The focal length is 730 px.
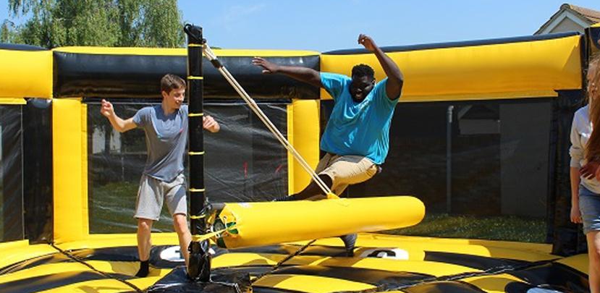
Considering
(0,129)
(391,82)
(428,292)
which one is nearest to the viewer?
(428,292)

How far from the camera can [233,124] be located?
18.3ft

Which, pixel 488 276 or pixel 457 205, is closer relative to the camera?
pixel 488 276

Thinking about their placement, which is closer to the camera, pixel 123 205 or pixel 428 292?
pixel 428 292

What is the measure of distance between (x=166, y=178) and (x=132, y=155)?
1299 millimetres

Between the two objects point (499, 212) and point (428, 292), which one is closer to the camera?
point (428, 292)

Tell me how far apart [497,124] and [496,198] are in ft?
1.74

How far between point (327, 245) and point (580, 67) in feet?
6.85

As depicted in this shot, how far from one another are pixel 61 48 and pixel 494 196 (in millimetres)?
3365

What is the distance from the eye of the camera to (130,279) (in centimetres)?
412

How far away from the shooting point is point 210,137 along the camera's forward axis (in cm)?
556

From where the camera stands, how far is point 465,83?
517cm

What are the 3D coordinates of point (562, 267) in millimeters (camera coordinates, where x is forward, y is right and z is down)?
(4245, 1536, 707)

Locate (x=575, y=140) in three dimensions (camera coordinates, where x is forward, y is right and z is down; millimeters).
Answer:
(3588, 1358, -29)

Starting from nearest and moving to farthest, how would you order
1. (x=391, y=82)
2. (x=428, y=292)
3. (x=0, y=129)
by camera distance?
(x=428, y=292) < (x=391, y=82) < (x=0, y=129)

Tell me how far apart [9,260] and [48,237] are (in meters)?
0.52

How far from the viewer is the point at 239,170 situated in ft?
18.4

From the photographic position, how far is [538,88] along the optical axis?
4.93 metres

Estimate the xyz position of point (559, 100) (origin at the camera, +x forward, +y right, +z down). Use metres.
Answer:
(4.81, 1.72, -0.30)

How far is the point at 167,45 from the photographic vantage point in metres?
21.7

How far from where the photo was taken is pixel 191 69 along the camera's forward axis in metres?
3.49

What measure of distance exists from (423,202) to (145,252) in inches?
86.1

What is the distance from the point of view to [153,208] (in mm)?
4230
